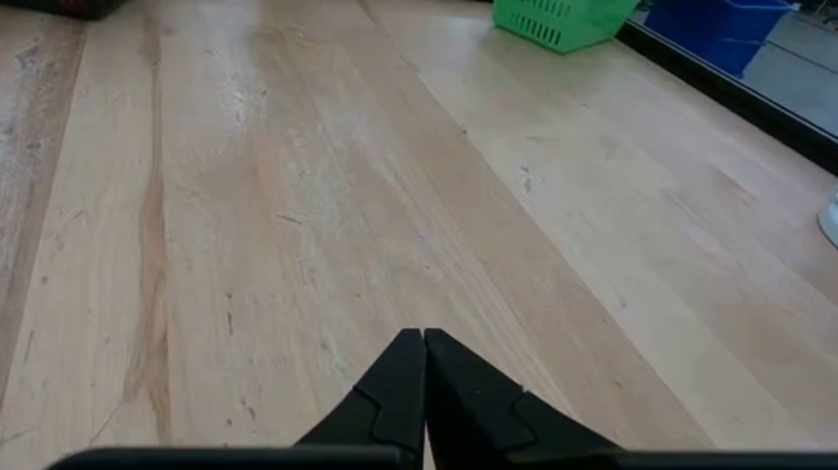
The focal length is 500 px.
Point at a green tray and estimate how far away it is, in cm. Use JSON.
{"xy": [567, 18], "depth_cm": 46.6}
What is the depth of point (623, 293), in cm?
23.8
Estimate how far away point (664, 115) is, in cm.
41.7
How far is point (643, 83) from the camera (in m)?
0.468
